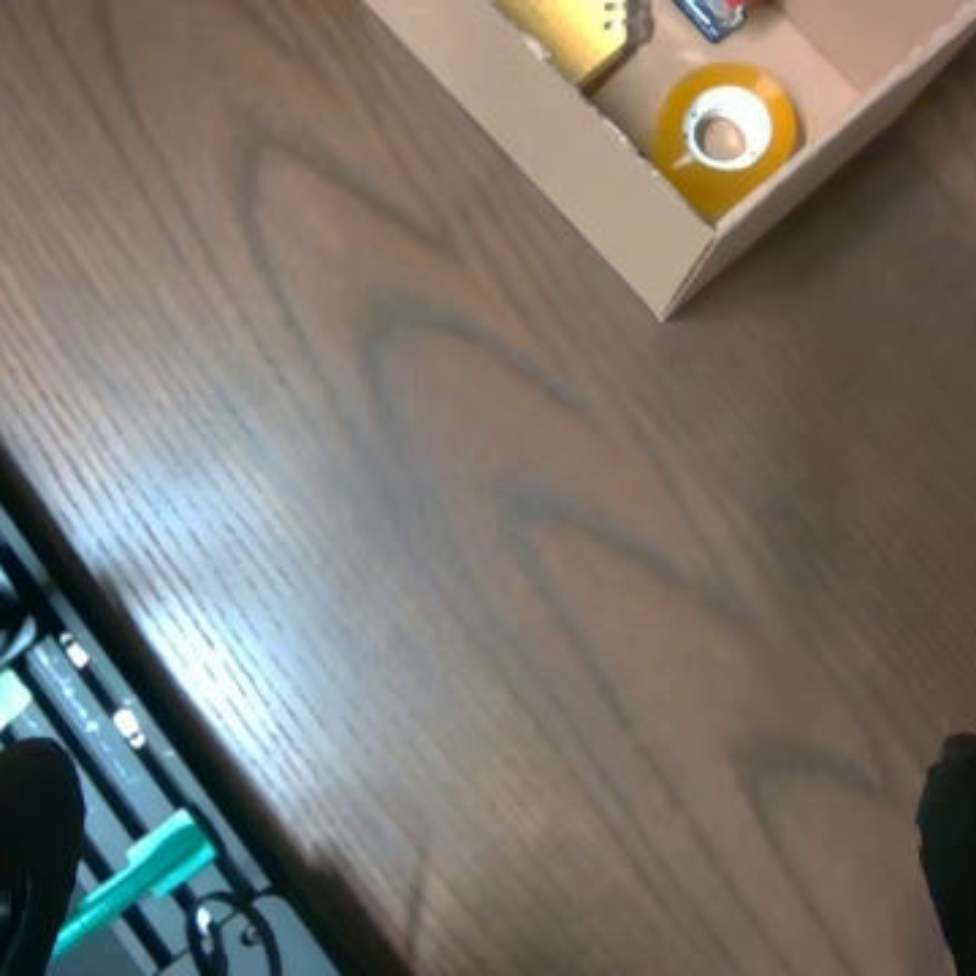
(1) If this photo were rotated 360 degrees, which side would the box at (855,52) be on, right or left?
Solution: right
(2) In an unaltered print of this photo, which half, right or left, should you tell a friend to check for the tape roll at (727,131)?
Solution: right
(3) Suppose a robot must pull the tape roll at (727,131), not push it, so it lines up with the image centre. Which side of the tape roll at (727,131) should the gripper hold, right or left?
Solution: left
